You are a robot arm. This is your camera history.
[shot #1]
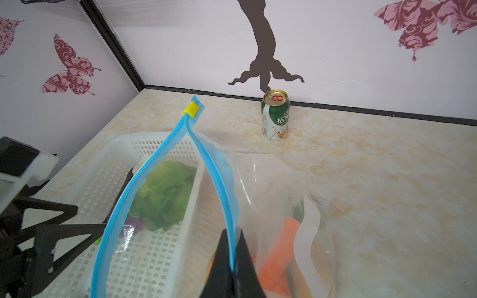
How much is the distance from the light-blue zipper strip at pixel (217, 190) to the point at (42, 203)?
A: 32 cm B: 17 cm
A
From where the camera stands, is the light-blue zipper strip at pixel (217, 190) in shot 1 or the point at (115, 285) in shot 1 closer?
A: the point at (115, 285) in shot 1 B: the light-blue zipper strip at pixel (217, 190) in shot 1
B
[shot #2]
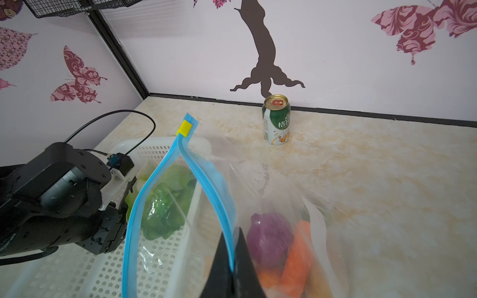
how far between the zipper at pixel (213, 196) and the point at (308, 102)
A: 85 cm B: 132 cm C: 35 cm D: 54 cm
D
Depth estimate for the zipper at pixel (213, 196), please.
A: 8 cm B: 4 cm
A
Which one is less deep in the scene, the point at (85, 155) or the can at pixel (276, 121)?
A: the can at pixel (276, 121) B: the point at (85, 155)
B
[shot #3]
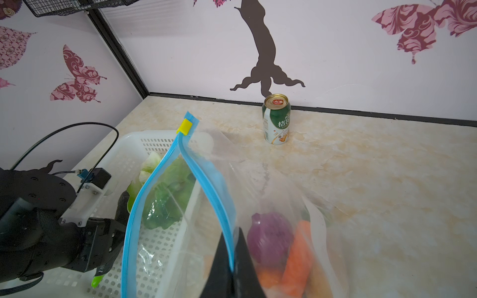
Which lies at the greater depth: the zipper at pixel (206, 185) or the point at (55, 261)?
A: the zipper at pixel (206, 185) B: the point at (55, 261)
B
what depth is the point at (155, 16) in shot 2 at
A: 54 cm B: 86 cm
A
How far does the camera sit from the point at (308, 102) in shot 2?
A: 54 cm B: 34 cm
A
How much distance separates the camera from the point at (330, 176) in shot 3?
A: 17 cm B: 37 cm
B
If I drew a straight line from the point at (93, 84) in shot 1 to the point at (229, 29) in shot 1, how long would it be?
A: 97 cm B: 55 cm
B
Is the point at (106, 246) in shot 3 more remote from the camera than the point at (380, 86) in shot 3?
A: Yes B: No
B
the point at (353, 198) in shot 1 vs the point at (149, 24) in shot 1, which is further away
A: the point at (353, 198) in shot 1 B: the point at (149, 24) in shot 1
B
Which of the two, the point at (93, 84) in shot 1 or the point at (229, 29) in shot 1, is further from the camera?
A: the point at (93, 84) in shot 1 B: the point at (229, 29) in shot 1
A
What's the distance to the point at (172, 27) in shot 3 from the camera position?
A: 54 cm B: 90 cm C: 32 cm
A
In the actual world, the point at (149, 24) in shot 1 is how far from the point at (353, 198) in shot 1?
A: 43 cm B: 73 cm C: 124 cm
B
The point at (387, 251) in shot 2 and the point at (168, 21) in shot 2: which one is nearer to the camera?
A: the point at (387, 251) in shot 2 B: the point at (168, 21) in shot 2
A
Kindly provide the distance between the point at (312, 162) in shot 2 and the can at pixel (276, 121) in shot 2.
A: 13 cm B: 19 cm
A
